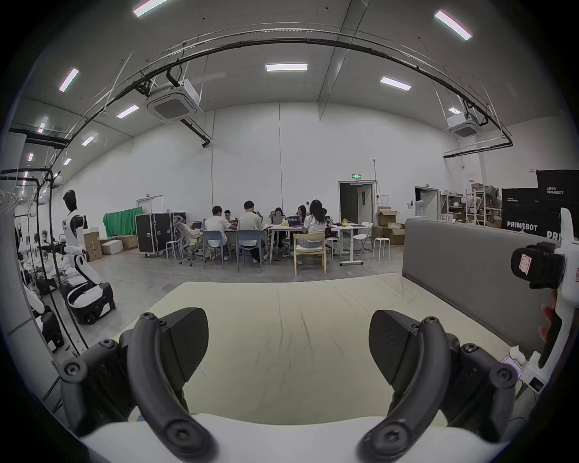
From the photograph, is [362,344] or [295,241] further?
[295,241]

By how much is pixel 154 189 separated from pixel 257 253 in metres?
6.038

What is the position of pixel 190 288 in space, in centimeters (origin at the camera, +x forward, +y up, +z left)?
(125.7, -48.0, 84.6)

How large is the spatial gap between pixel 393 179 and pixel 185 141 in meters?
8.748

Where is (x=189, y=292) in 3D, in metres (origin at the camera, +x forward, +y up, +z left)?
(1.183, -0.488, 0.813)

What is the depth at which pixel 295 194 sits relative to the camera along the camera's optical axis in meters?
6.009

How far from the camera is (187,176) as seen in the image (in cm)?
575.4

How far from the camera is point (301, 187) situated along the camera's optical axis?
235.94 inches

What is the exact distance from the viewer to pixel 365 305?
947 mm

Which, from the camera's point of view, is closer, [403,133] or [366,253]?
[366,253]

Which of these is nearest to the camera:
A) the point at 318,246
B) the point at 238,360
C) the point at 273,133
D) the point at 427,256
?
the point at 238,360

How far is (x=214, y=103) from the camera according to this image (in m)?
5.088

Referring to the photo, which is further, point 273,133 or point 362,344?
point 273,133

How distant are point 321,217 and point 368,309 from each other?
2.237 meters

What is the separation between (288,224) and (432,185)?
24.925ft

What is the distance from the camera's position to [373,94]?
15.417ft

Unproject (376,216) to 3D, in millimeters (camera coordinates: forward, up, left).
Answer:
(6184, 609, -3406)

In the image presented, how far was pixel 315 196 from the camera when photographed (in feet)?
19.842

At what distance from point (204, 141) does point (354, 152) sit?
233.55 inches

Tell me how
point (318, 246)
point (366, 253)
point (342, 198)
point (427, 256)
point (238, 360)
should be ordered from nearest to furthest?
point (238, 360) < point (427, 256) < point (318, 246) < point (366, 253) < point (342, 198)

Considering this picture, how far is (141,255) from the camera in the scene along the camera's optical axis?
14.006 ft

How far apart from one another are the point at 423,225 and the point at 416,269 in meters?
0.356

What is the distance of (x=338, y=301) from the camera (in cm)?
103.0
